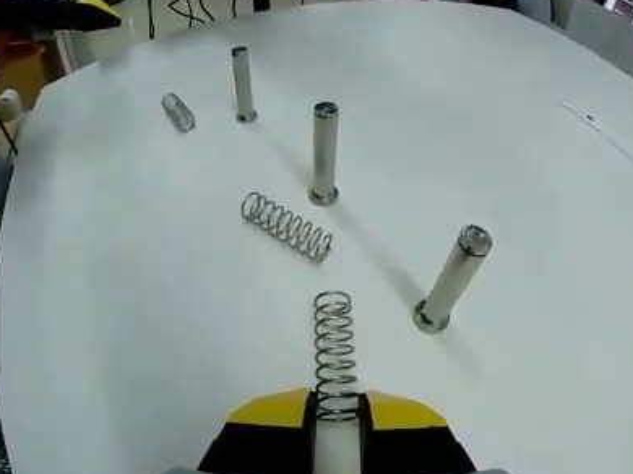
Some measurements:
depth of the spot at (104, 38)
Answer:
The camera is 116.7 inches from the spot at (104, 38).
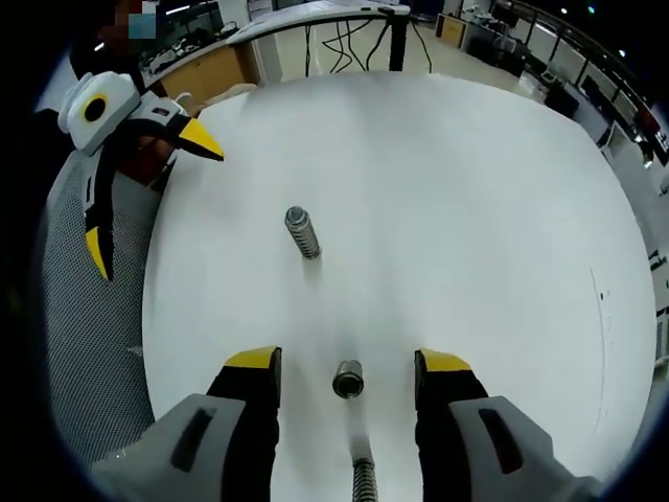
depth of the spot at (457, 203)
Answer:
The camera is 7.6 inches from the spot at (457, 203).
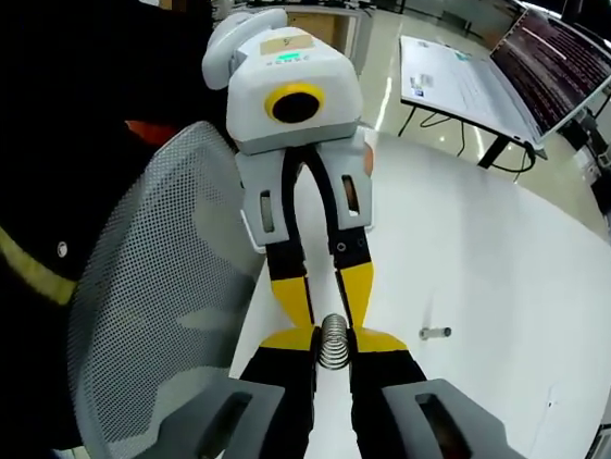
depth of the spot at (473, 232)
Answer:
The camera is 12.0 inches from the spot at (473, 232).
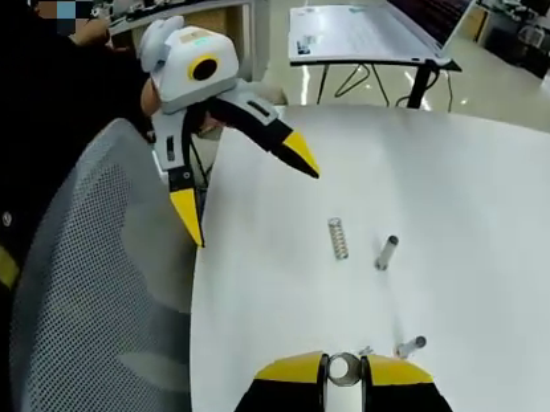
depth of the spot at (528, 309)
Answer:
The camera is 9.4 inches from the spot at (528, 309).
